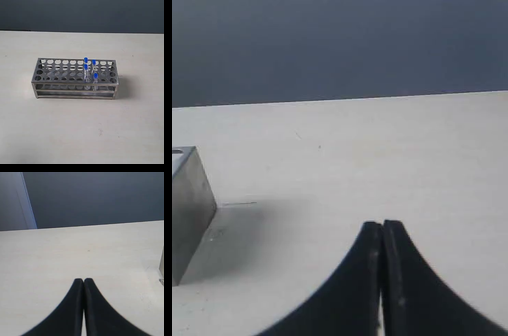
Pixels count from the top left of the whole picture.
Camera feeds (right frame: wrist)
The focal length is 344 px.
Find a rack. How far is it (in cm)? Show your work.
Pixel: (182, 210)
Edge pixels: (189, 147), (189, 263)
Apparent span = 263 - 147 = 116 px
Actual span: about 11.6 cm
Distance from the camera = focal length * actual span / apparent span = 344 * 11.6 / 116 = 34.4 cm
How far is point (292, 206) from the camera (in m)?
0.413
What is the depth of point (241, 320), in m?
0.294
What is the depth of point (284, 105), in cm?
65.0
